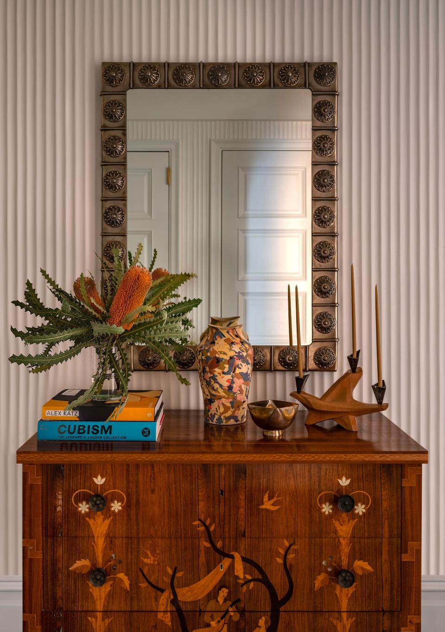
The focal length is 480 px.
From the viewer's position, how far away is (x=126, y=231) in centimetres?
165

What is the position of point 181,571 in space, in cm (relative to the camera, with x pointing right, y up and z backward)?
(-11, -66, -123)

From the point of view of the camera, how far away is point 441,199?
169 cm

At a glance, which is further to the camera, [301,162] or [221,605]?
[301,162]

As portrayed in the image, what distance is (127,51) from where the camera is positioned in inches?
65.5

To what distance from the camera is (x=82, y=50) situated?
167cm

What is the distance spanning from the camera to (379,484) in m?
1.24

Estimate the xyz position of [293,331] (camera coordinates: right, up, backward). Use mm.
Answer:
(249, -53, -1670)

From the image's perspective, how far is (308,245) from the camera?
5.44 feet

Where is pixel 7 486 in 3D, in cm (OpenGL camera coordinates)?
(-77, -61, -170)

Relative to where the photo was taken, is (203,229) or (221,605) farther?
(203,229)

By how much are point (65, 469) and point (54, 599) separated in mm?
335

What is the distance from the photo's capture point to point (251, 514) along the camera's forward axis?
4.07ft

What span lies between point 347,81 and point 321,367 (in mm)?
1001

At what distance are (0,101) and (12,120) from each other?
79 millimetres

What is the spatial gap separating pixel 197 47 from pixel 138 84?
0.25 metres

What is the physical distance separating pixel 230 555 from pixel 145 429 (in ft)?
1.28

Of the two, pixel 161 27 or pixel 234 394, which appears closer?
pixel 234 394

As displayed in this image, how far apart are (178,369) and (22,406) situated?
572mm

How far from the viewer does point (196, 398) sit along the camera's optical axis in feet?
5.55

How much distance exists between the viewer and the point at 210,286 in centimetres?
166
